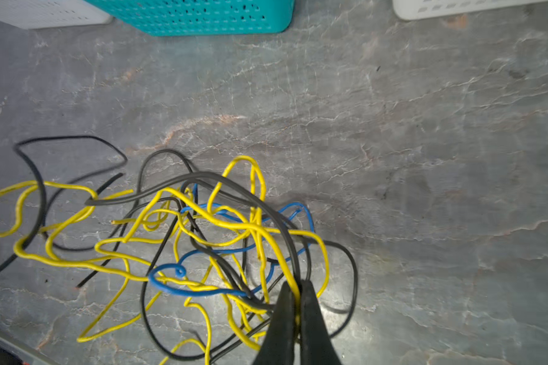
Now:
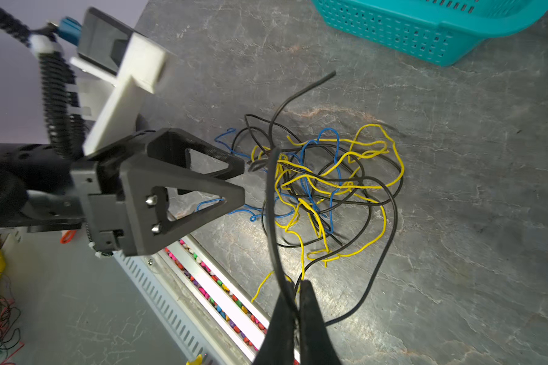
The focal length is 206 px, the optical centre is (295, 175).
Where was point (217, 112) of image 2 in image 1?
[60, 184]
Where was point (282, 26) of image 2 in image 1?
[108, 56]
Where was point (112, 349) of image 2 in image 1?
out of view
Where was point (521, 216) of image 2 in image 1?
[416, 160]
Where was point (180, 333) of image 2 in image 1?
out of view
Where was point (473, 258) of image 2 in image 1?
[389, 233]
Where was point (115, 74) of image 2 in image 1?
out of view
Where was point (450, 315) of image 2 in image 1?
[392, 320]
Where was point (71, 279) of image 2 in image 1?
out of view
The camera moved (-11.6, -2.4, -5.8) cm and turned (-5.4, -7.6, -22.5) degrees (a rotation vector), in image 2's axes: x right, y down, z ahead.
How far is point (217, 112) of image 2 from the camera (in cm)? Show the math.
Same point in image 1: (60, 184)
Lens distortion: small
Without the rotation = (60, 184) rotated by (5.4, 7.6, 22.5) degrees = (127, 89)
Disparity in x = 127 - 217 = -90 px
Pixels from centre = 127 - 295 = -168 px
Depth = (focal length · move right - pixels from centre · move ahead) / disparity = (206 · (-11.6) - (-168) · (-5.8)) / (-90) = (-2389.6 - 974.4) / (-90) = -3364 / (-90) = 37.4 cm
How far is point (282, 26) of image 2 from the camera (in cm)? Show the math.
Same point in image 1: (108, 56)
Lens distortion: small, but non-square pixels can throw off triangulation
Depth by eye ≈ 35.2 cm
